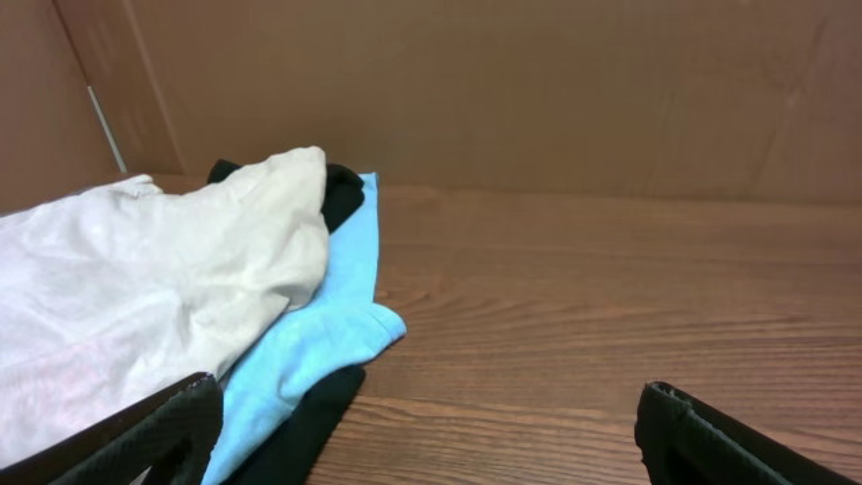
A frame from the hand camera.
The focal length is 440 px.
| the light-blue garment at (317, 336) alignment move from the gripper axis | left by 8.4 centimeters, then down by 12.8 centimeters |
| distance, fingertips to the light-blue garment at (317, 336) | 24.0 centimeters |
